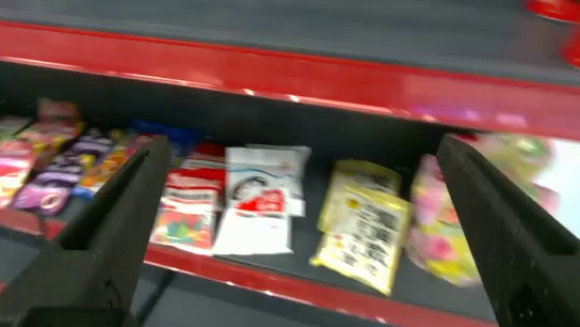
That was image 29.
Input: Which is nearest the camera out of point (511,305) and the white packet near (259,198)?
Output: Point (511,305)
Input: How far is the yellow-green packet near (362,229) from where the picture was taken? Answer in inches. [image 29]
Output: Roughly 25.3 inches
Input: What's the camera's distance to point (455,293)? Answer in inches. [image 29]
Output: Roughly 23.4 inches
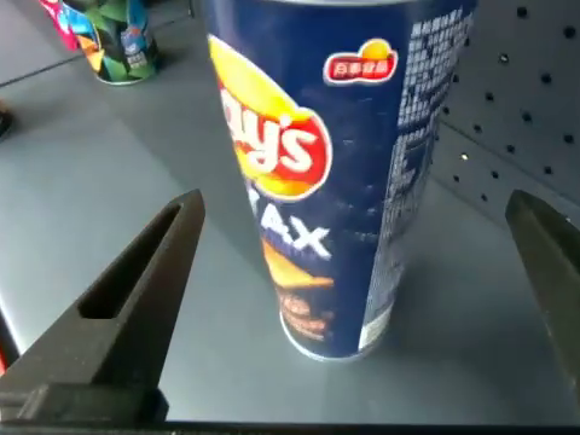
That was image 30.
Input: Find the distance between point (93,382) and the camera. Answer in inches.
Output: Roughly 2.7 inches
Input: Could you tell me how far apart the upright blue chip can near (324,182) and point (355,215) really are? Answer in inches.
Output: Roughly 0.7 inches
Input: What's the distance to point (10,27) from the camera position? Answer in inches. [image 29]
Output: Roughly 13.7 inches
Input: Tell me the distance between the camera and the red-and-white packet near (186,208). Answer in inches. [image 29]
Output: Roughly 26.2 inches
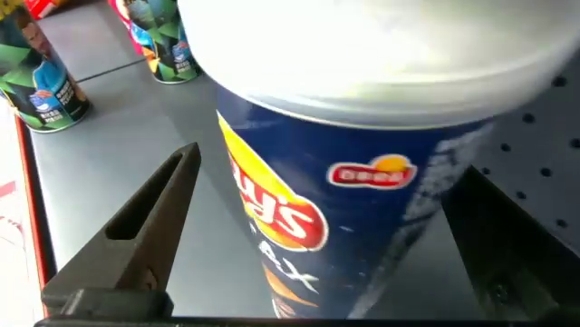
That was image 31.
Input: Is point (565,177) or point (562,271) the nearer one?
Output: Point (562,271)
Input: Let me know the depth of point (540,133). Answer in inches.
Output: Roughly 7.0 inches
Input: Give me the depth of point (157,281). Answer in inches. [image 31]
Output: Roughly 3.4 inches
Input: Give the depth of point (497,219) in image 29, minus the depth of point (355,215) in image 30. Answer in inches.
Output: -0.9 inches
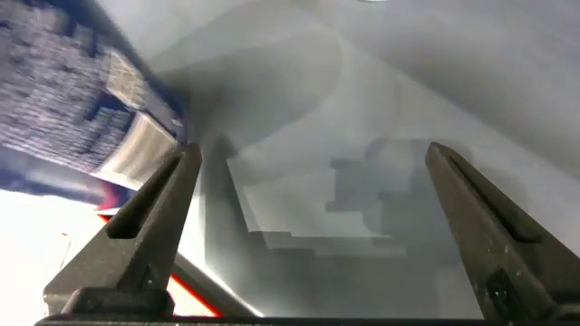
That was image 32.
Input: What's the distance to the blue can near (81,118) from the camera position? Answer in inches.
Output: Roughly 3.2 inches
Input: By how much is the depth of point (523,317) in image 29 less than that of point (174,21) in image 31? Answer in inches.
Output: 9.6 inches
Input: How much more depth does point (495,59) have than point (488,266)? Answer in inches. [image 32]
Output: Roughly 3.0 inches
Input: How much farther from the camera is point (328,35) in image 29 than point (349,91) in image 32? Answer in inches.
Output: 6.6 inches
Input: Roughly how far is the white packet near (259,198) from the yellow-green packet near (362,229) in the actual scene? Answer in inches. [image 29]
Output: Roughly 7.8 inches
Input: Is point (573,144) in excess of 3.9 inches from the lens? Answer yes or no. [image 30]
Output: Yes
